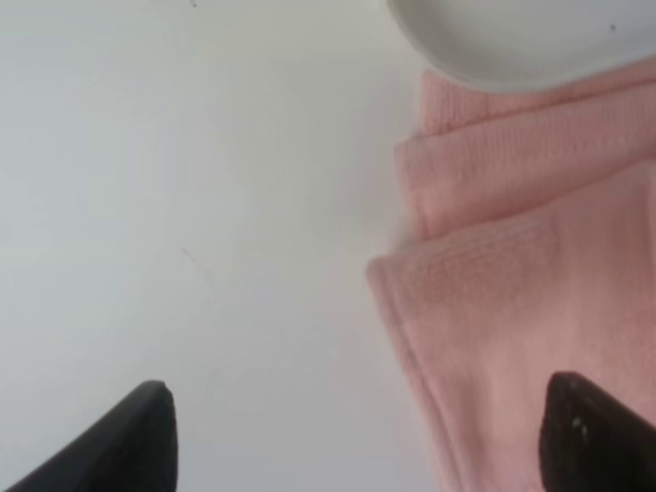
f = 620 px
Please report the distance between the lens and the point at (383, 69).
16.5 cm from the camera.
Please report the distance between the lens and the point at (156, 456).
10.0 cm from the camera.
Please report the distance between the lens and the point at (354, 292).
18.6 cm from the camera.
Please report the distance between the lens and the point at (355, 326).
19.0 cm from the camera.
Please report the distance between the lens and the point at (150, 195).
18.2 cm from the camera.
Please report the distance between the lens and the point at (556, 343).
18.5 cm from the camera.
